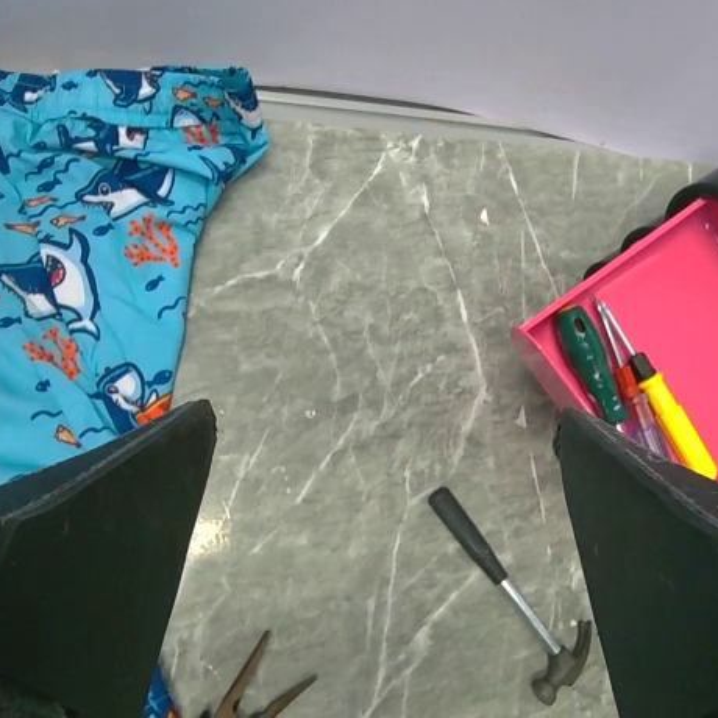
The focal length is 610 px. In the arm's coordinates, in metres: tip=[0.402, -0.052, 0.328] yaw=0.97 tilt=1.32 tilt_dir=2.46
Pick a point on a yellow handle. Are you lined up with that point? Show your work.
Yellow handle: at (690, 451)
Going straight down, the gripper lands at: (268, 551)
Offset right in the image ≈ 0.266 m
Offset up in the image ≈ 0.063 m
Image right, in the arm's axes = (cos(yaw), sin(yaw)) = (cos(0.97), sin(0.97)) = (0.565, 0.825)
Image up, in the arm's axes = (-sin(yaw), cos(yaw)) = (-0.825, 0.565)
Move = offset right * image right + offset up * image up = 0.266 * (0.565, 0.825) + 0.063 * (-0.825, 0.565) = (0.098, 0.255) m
New position = tip + move = (0.402, -0.052) + (0.098, 0.255) = (0.500, 0.203) m
Length of the move = sqrt(0.098^2 + 0.255^2) = 0.273 m
Lined up (within 0.02 m)? 0.273 >= 0.02, so no
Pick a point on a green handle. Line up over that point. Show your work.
Green handle: at (584, 347)
Going straight down, the gripper lands at: (268, 551)
Offset right in the image ≈ 0.190 m
Offset up in the image ≈ 0.129 m
Image right, in the arm's axes = (cos(yaw), sin(yaw)) = (cos(0.97), sin(0.97)) = (0.565, 0.825)
Image up, in the arm's axes = (-sin(yaw), cos(yaw)) = (-0.825, 0.565)
Move = offset right * image right + offset up * image up = 0.190 * (0.565, 0.825) + 0.129 * (-0.825, 0.565) = (0.001, 0.230) m
New position = tip + move = (0.402, -0.052) + (0.001, 0.230) = (0.403, 0.178) m
Length of the move = sqrt(0.001^2 + 0.230^2) = 0.230 m
Lined up already (within 0.02 m)? 0.230 >= 0.02, so no
